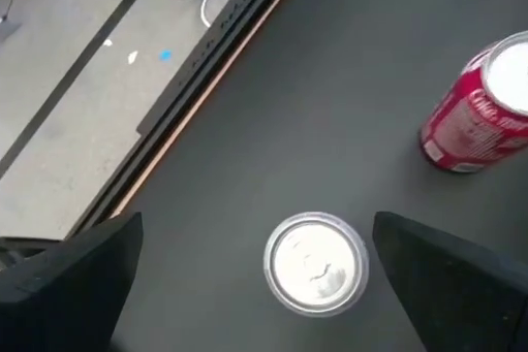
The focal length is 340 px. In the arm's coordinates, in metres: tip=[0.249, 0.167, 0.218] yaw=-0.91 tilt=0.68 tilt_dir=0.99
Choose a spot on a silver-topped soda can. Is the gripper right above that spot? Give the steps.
Silver-topped soda can: pixel (315, 261)
Spot straight below the gripper: (293, 245)
Gap right in the picture ≈ 0.013 m
Gap up in the picture ≈ -0.010 m
Picture right, in the arm's axes = (cos(yaw), sin(yaw)) = (cos(-0.91), sin(-0.91)) = (0.614, -0.790)
Picture up, in the arm's axes = (-sin(yaw), cos(yaw)) = (0.790, 0.614)
Move = gap right × picture right + gap up × picture up = 0.013 × (0.614, -0.790) + (-0.010) × (0.790, 0.614) = (0.000, -0.016) m
New position = tip + move = (0.249, 0.167) + (0.000, -0.016) = (0.249, 0.151) m
Length of the move = √(0.000² + (-0.016)²) = 0.016 m
Lined up (within 0.02 m)? 0.016 < 0.02, so yes
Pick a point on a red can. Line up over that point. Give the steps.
Red can: pixel (494, 103)
Spot straight below the gripper: (293, 245)
Gap right in the picture ≈ 0.122 m
Gap up in the picture ≈ 0.079 m
Picture right, in the arm's axes = (cos(yaw), sin(yaw)) = (cos(-0.91), sin(-0.91)) = (0.614, -0.790)
Picture up, in the arm's axes = (-sin(yaw), cos(yaw)) = (0.790, 0.614)
Move = gap right × picture right + gap up × picture up = 0.122 × (0.614, -0.790) + 0.079 × (0.790, 0.614) = (0.137, -0.048) m
New position = tip + move = (0.249, 0.167) + (0.137, -0.048) = (0.386, 0.119) m
Length of the move = √(0.137² + (-0.048)²) = 0.145 m
Lined up already (within 0.02 m)? 0.145 ≥ 0.02, so no
